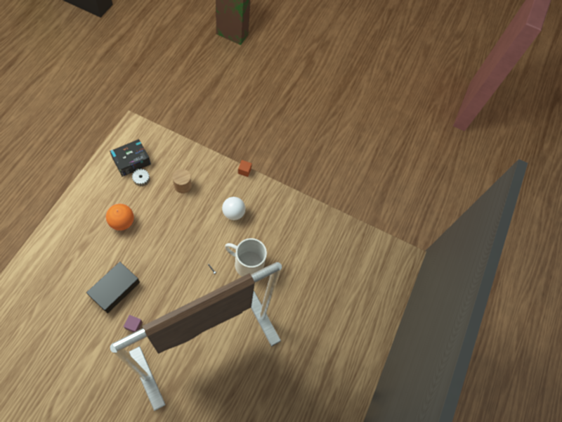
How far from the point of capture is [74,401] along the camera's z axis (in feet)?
4.04

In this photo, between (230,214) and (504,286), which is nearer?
(230,214)

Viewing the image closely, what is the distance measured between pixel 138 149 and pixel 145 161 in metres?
0.04

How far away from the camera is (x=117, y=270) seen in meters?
1.34

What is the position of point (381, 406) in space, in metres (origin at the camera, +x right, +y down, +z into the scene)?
(0.235, 0.456, 1.179)

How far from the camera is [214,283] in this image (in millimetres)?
1395

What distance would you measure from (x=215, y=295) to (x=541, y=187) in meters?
2.11

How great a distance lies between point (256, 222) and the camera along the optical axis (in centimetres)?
148.6

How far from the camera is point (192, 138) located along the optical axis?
7.864ft

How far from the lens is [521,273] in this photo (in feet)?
7.47

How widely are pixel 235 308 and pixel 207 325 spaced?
0.07 m

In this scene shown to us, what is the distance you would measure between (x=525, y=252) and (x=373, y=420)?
4.857 feet

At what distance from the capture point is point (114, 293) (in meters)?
1.31

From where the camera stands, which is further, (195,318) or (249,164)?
(249,164)

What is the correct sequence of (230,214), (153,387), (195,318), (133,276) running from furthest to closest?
(230,214), (133,276), (153,387), (195,318)

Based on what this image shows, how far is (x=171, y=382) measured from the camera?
4.181ft

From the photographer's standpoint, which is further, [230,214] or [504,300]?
[504,300]

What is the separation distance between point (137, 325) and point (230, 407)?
314 millimetres

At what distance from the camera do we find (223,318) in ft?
3.48

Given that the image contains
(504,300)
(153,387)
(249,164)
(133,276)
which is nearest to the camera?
(153,387)

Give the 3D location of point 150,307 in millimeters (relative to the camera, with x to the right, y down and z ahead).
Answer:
(-347, 257, 1348)

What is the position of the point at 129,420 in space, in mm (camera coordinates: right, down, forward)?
(-367, 509, 1227)

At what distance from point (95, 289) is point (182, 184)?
370 mm
